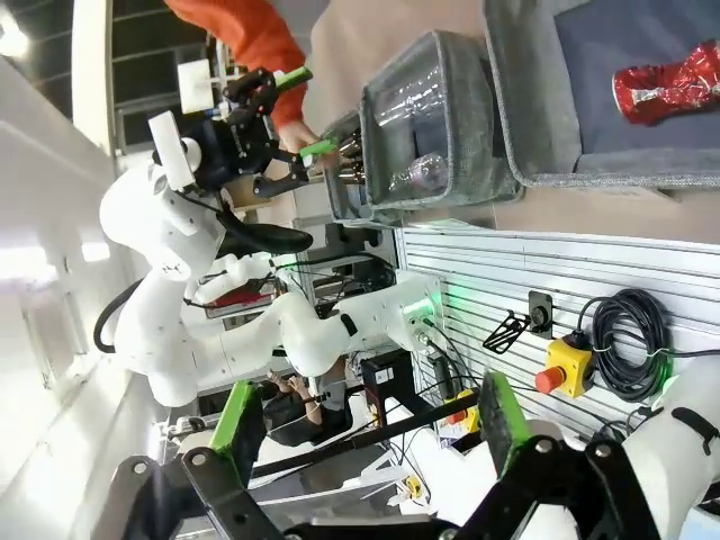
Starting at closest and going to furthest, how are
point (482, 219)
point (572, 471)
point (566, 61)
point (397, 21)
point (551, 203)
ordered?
point (572, 471) < point (566, 61) < point (551, 203) < point (482, 219) < point (397, 21)

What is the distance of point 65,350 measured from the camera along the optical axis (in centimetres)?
239.0

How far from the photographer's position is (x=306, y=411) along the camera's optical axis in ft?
8.96

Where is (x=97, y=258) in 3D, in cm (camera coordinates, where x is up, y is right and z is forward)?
(21.3, -275.6, 366.1)

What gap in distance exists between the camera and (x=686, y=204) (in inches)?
11.28

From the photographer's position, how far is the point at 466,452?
837mm

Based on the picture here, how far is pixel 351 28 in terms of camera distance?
81.0 cm

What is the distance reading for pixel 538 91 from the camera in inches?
15.40

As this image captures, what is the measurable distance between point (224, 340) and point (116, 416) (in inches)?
120.88

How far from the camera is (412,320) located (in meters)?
1.01

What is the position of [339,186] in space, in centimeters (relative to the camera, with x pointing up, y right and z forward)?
(23.0, -5.3, 99.7)

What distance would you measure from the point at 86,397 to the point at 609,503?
335.5cm

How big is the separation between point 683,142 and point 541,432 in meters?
0.33

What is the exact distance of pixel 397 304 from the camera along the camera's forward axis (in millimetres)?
1008

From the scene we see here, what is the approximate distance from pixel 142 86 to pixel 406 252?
5.63m

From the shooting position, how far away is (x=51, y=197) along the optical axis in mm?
2613

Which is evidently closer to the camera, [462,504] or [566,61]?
[566,61]

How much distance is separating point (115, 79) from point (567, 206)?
633.4cm

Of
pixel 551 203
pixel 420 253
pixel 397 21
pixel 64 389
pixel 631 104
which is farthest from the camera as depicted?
pixel 64 389

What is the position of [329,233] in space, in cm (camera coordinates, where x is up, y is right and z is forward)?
(29.4, -20.6, 264.6)

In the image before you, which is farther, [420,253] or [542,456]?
[420,253]

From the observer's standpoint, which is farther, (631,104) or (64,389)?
(64,389)

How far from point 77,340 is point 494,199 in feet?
10.74
